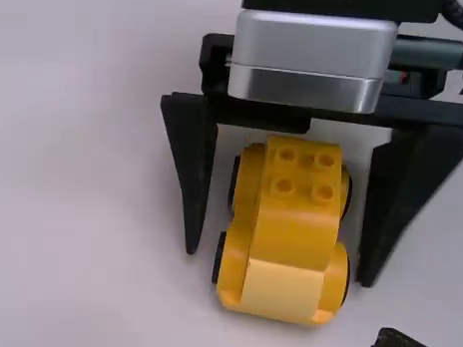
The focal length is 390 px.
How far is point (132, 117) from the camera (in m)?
0.260
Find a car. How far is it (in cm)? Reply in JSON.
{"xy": [286, 228], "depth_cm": 16.1}
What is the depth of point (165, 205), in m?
0.225
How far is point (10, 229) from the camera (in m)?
0.221
